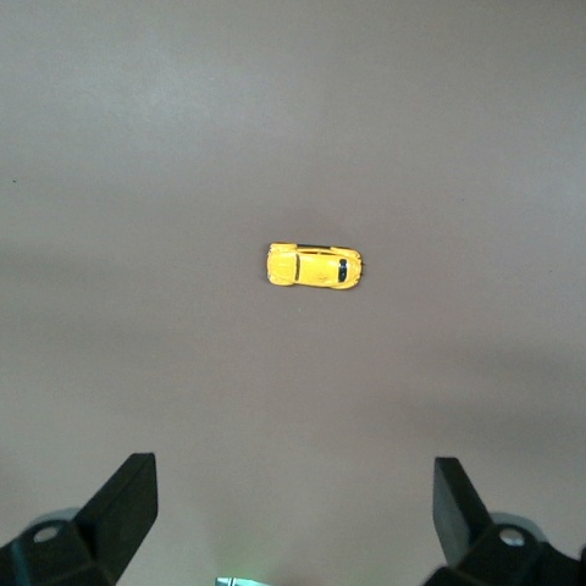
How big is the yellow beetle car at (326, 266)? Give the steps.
Physical span: about 10.4 cm
Edge pixels: (267, 263), (361, 269)
Span in the image = sqrt((361 - 267)^2 + (269 - 263)^2) = 94 px
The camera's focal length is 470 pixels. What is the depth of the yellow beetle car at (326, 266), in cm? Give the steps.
Distance from the camera = focal length * physical span / span in the image = 470 * 10.4 / 94 = 52.0 cm
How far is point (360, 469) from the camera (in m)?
0.59
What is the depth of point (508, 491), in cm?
58.4
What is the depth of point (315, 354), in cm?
56.9
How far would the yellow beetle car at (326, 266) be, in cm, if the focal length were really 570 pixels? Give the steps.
Distance from the camera = focal length * physical span / span in the image = 570 * 10.4 / 94 = 63.1 cm
